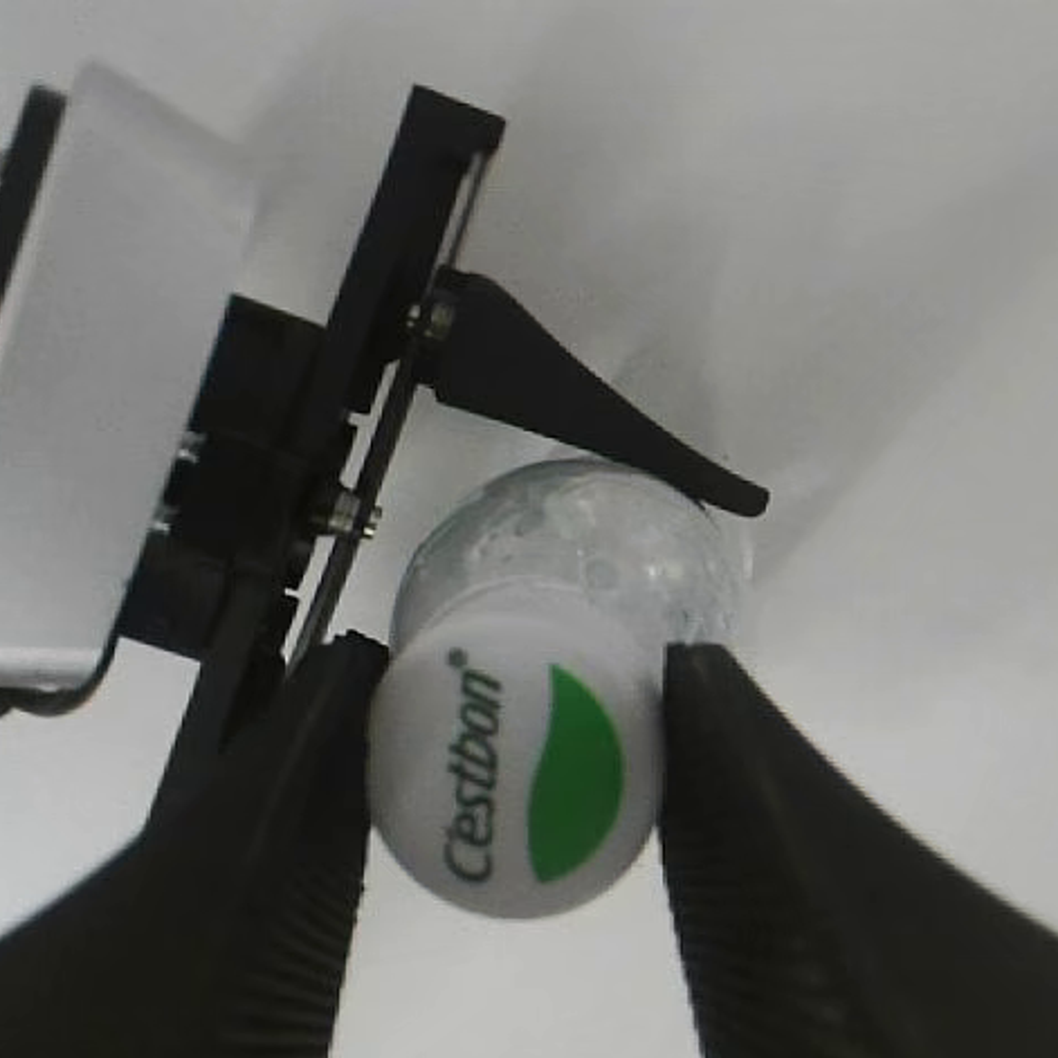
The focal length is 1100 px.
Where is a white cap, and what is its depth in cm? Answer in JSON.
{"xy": [515, 724], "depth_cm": 12.1}
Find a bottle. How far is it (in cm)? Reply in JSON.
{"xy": [546, 600], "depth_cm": 12.4}
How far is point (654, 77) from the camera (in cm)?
31.3
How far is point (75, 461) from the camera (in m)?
0.137
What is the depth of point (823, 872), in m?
0.076
